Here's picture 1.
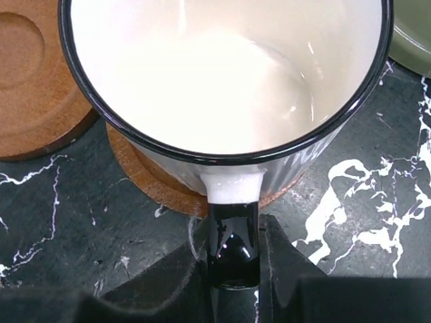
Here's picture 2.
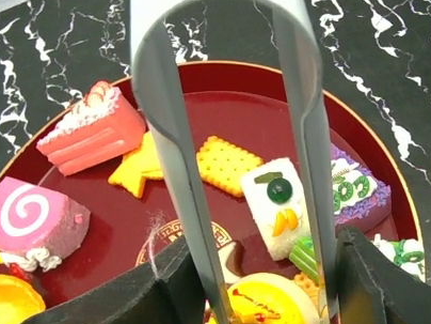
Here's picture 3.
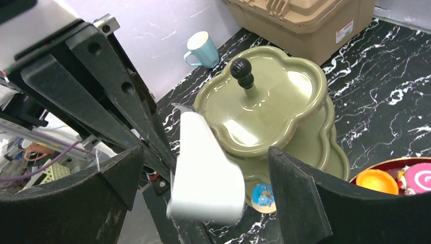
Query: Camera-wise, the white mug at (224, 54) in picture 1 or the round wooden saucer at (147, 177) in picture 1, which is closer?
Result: white mug
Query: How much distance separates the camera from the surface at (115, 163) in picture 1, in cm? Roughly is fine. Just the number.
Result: 21
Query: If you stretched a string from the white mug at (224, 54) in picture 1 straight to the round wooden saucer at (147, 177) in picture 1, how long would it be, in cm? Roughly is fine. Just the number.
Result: 9
